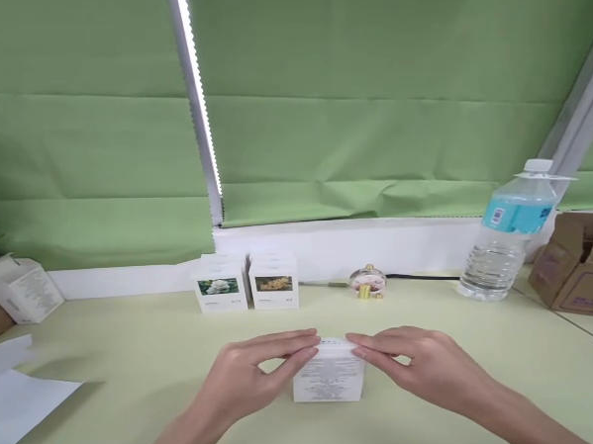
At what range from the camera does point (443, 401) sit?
0.727 ft

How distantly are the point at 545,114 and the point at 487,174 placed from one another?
0.532 feet

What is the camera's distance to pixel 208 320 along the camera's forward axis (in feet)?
1.615

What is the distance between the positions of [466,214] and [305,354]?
2.203 feet

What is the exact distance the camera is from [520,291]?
0.570 metres

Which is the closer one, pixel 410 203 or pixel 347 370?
pixel 347 370

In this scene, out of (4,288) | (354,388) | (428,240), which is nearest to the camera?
(354,388)

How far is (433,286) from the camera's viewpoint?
1.976 feet

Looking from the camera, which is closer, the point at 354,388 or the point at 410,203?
the point at 354,388

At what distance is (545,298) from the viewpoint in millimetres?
520

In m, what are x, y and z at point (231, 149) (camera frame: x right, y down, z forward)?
(-0.119, -0.173, 0.636)

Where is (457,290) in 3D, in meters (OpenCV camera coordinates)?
(0.325, 0.179, 0.582)

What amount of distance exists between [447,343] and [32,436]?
0.442m

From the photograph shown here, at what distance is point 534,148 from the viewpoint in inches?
27.23

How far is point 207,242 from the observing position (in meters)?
0.560

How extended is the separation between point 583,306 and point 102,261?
0.839 meters

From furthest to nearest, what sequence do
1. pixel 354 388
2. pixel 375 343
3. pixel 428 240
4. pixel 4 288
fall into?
pixel 428 240 > pixel 4 288 > pixel 354 388 > pixel 375 343

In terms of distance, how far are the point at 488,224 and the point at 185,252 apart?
1.682 ft

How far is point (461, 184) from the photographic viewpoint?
727mm

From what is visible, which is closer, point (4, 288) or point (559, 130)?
point (4, 288)

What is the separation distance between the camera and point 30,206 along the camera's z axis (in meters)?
0.551

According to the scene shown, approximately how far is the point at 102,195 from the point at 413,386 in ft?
1.896

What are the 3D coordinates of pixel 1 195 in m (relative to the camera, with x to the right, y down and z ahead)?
(-0.480, -0.050, 0.552)
